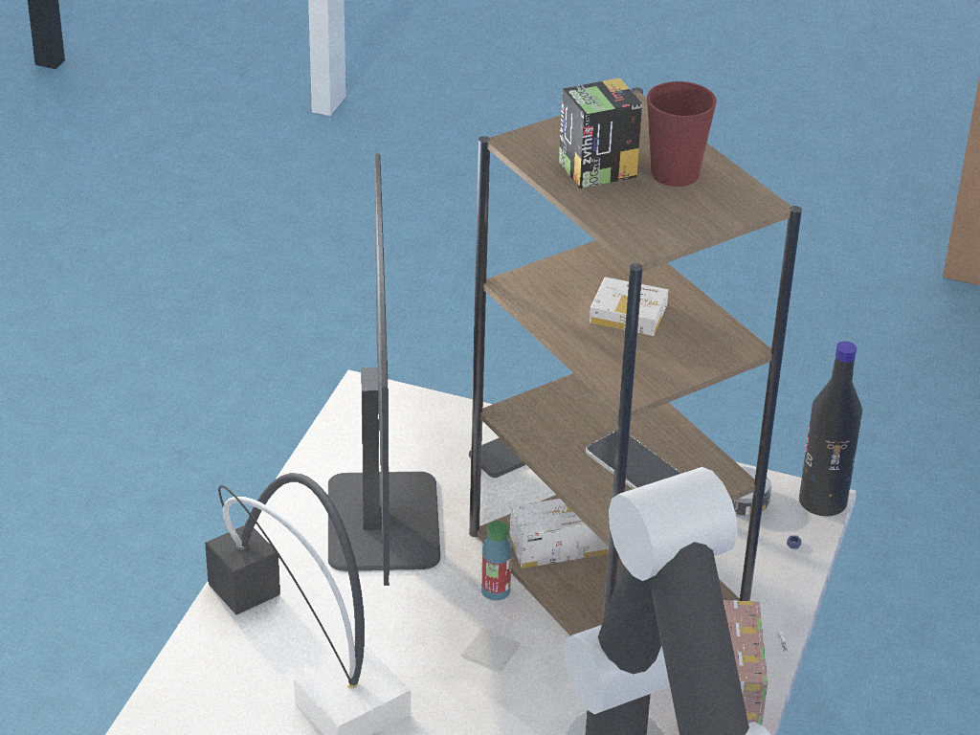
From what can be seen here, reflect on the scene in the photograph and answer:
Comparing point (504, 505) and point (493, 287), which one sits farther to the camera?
point (504, 505)

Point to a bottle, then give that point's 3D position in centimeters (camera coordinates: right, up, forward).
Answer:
[832,439], at (51.7, -10.9, 330.9)

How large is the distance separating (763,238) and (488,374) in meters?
0.93

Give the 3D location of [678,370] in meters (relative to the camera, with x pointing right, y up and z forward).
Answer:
(0.250, -0.004, 2.909)

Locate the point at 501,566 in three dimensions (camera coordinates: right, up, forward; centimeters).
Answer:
(1.7, -29.0, 319.5)

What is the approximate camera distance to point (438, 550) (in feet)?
10.84

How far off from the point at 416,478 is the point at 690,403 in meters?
1.78

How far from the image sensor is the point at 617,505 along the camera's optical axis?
8.589ft

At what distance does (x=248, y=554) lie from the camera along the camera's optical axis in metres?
3.17

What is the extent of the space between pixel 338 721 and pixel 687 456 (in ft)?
2.05

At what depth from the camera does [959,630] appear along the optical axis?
4535 millimetres

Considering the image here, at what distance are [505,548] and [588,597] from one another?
151mm

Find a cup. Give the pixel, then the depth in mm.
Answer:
(679,130), 2776 mm

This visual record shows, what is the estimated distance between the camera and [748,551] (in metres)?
3.16

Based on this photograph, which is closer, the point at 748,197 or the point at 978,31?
the point at 748,197

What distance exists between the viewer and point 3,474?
15.930 feet

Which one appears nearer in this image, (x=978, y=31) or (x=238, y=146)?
(x=238, y=146)

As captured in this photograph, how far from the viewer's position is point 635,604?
2.71 m

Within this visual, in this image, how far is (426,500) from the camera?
3.40 metres
